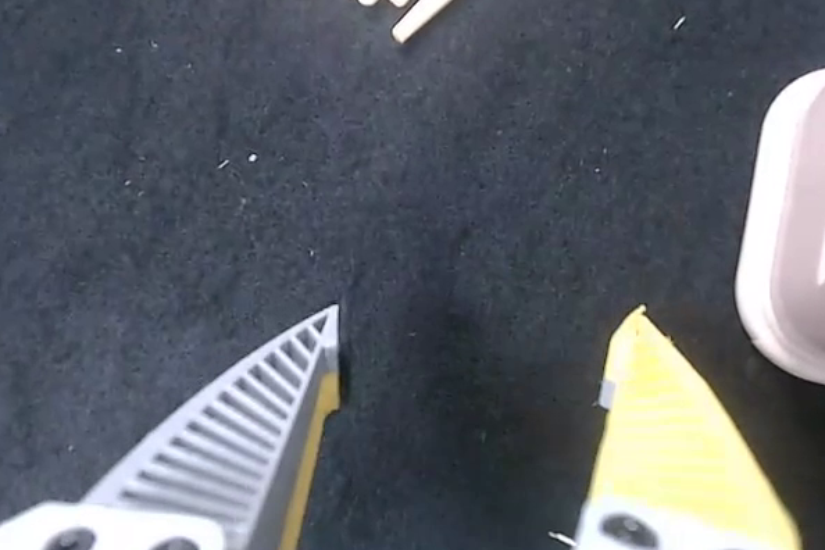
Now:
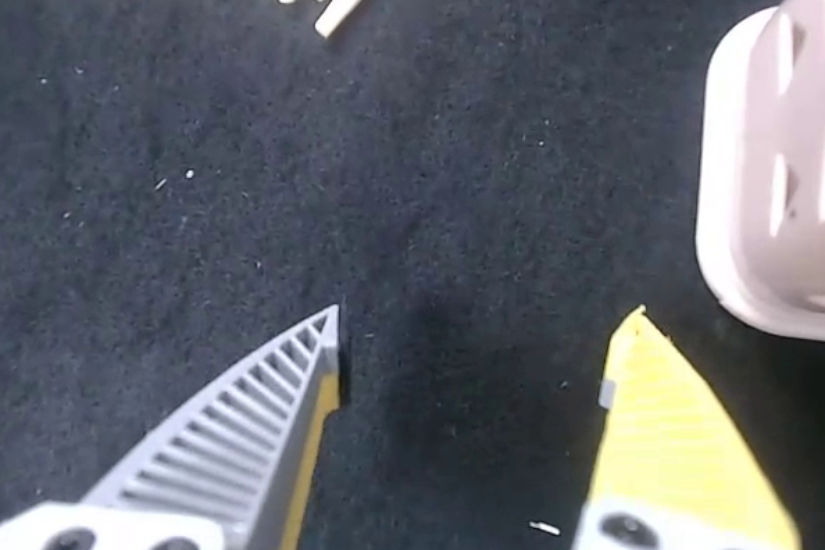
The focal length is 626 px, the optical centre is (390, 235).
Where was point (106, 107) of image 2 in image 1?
[178, 83]
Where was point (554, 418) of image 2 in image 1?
[583, 435]
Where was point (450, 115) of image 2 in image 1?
[512, 132]
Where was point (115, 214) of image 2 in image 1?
[175, 188]
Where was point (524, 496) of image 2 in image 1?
[546, 506]
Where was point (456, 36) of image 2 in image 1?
[526, 57]
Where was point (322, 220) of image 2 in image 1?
[378, 217]
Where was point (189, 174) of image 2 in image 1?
[252, 158]
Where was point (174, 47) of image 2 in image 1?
[251, 34]
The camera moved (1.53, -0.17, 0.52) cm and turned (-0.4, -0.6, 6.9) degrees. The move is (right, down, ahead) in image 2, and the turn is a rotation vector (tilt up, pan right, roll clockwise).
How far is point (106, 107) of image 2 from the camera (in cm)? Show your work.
Match in image 1: (178, 83)
Lens distortion: small
With the camera's turn undone = (178, 83) rotated by (0.4, 0.6, -6.9) degrees = (168, 105)
Parallax in x = 168 - 106 = 62 px
Pixels from centre = 168 - 390 = -222 px
Depth = (focal length * move right - pixels from centre * move ahead) / parallax = (626 * 1.53 - (-222) * 0.52) / 62 = (957.78 - (-115.44)) / 62 = 1073.22 / 62 = 17.3 cm
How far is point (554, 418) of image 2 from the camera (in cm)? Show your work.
Match in image 1: (583, 435)
Lens distortion: small
With the camera's turn undone = (583, 435) rotated by (0.4, 0.6, -6.9) degrees = (612, 406)
Parallax in x = 612 - 554 = 58 px
Pixels from centre = 612 - 390 = 222 px
Depth = (focal length * move right - pixels from centre * move ahead) / parallax = (626 * 1.53 - 222 * 0.52) / 58 = (957.78 - 115.44) / 58 = 842.34 / 58 = 14.5 cm
